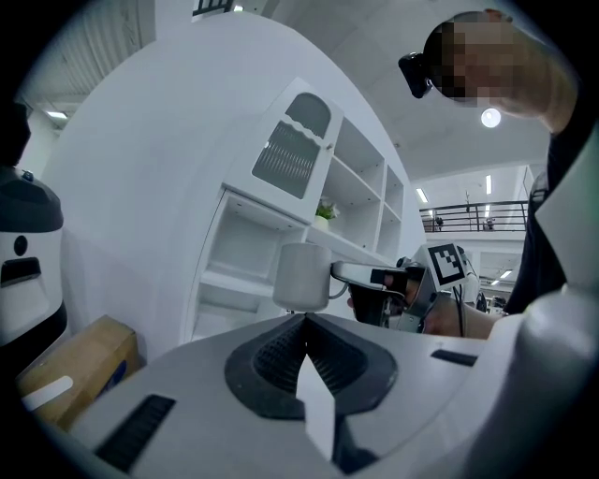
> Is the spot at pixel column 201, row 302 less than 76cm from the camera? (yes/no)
Yes.
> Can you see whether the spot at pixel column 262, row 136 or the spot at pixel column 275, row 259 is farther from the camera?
The spot at pixel column 275, row 259.
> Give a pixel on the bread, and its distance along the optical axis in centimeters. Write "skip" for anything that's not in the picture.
skip
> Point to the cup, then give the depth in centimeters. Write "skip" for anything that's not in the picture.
column 302, row 277, 20cm
